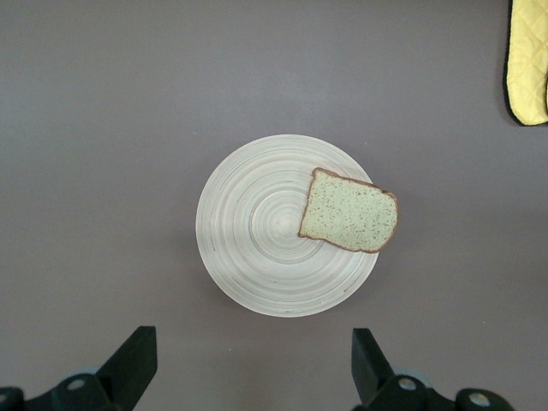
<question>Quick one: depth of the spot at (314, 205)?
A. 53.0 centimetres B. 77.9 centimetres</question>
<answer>A</answer>
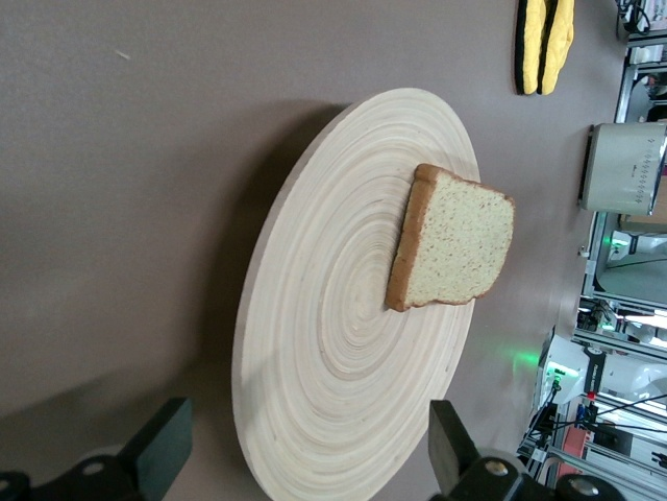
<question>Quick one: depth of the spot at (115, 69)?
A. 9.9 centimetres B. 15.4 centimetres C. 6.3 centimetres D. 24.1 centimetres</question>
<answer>B</answer>
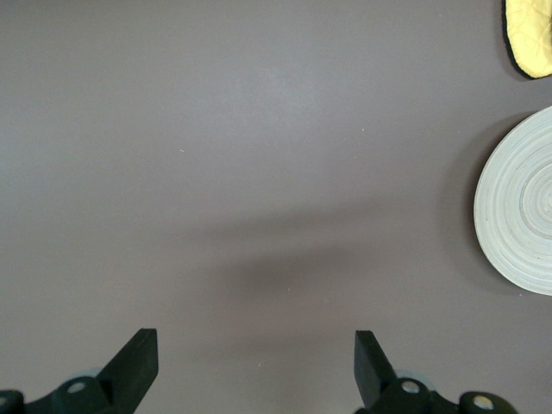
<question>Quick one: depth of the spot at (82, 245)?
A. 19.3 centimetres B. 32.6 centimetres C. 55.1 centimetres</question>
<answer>C</answer>
